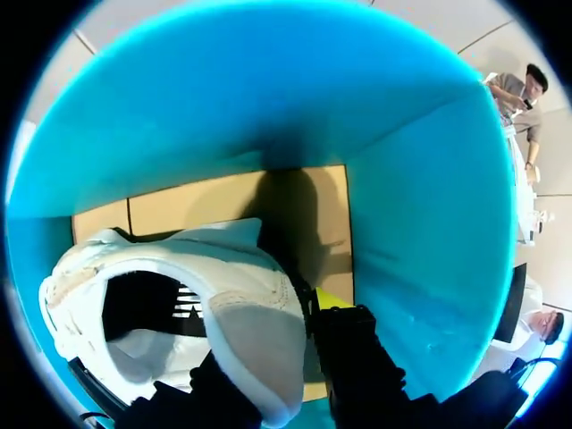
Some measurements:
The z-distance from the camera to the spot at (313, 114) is 2.6 inches.
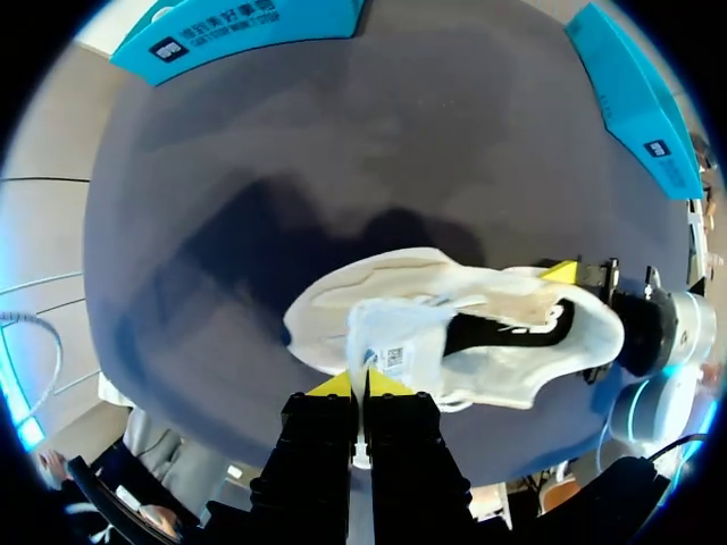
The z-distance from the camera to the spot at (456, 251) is 8.4 inches.
